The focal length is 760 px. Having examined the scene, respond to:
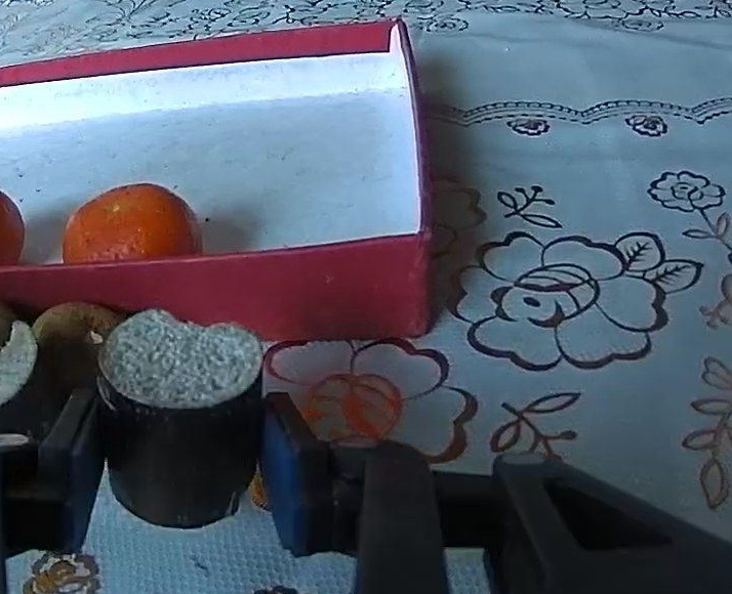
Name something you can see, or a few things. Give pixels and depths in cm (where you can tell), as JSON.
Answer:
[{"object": "dark cylindrical chunk", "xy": [183, 429], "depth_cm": 12.3}, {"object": "lace floral tablecloth", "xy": [664, 289]}]

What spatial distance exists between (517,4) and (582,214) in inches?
9.81

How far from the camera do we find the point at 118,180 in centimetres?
30.8

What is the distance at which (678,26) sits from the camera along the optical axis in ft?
1.326

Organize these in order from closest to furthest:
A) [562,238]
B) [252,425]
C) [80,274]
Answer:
[252,425] < [80,274] < [562,238]

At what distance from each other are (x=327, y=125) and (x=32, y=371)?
0.195 m

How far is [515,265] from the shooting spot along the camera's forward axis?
24.1 centimetres

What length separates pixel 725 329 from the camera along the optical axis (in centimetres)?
20.5

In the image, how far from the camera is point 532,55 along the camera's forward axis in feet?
1.239

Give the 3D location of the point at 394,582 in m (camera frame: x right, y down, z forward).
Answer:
(0.004, 0.027, 0.069)

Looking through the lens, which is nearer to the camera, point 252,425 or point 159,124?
point 252,425

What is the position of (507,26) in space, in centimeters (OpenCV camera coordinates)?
(8.7, -15.2, 41.8)

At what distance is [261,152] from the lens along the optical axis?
317 millimetres

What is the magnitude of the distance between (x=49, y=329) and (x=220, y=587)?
0.274ft

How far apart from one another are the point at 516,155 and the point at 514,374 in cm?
12.2

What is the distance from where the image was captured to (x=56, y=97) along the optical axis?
362 millimetres

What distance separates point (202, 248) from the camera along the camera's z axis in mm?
258

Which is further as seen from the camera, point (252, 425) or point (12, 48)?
point (12, 48)
